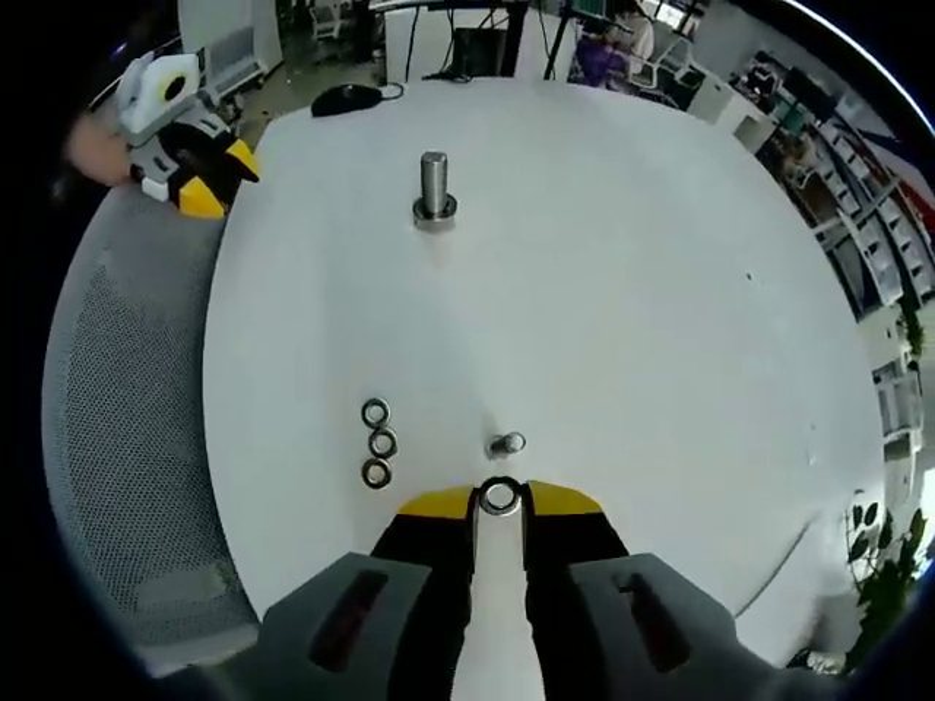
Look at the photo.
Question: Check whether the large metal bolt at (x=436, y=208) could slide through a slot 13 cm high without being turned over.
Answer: yes

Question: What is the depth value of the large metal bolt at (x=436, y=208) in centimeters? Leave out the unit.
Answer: 22.6

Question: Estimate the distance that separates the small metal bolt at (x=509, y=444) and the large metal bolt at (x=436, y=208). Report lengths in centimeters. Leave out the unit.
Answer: 18.4

